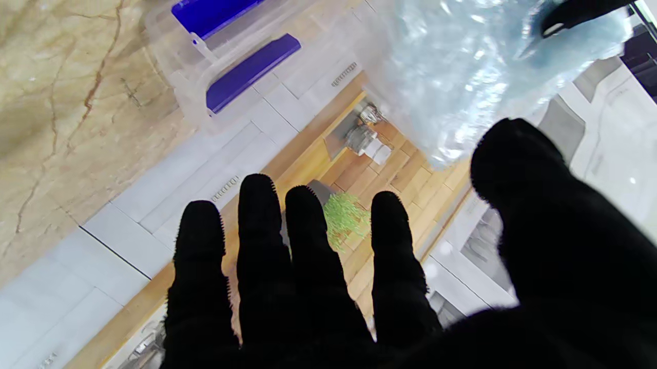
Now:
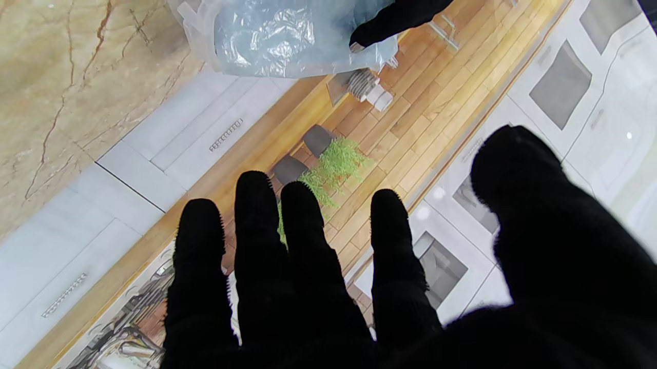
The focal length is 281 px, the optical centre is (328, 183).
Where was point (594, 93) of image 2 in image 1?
[590, 139]
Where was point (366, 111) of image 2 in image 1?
[365, 165]
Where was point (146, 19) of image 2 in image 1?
[139, 86]
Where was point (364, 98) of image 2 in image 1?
[362, 152]
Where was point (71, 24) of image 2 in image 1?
[55, 95]
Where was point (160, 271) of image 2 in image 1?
[140, 349]
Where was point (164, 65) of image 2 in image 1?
[158, 127]
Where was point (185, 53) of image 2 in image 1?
[180, 115]
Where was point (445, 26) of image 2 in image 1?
hidden
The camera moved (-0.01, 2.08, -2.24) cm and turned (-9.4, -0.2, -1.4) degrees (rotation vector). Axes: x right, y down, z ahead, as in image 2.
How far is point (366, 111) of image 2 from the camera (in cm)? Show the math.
Match in image 1: (365, 165)
Lens distortion: small
With the camera's turn undone = (365, 165) rotated by (9.4, 0.2, 1.4) degrees = (368, 119)
Parallax in y = 119 − 111 = 8 px, too small to triangulate
Depth by eye ≈ 56.4 cm
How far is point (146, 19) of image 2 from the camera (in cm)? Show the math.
Match in image 1: (139, 86)
Lens distortion: small
With the camera's turn undone = (139, 86) rotated by (9.4, 0.2, 1.4) degrees = (129, 26)
Parallax in x = 129 − 146 = -17 px
Pixels from centre = 129 − 328 = -199 px
Depth = (focal length × move right − pixels from centre × move ahead) / parallax = (281 × (-0.01) − (-199) × (-2.24)) / (-17) = (-2.81 − 445.76) / (-17) = -448.57 / (-17) = 26.4 cm
